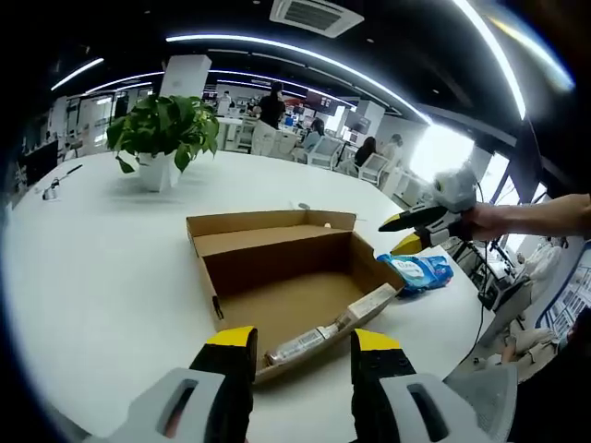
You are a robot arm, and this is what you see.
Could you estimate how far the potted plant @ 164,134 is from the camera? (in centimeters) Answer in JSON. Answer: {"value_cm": 32.2}
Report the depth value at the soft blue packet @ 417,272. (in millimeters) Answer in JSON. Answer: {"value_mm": 426}
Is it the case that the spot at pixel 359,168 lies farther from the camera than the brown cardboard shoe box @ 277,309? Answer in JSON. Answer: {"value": true}
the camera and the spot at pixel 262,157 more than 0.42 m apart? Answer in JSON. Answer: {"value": true}
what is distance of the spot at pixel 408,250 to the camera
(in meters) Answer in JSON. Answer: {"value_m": 0.262}
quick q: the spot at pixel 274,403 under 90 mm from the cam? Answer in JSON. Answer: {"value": false}
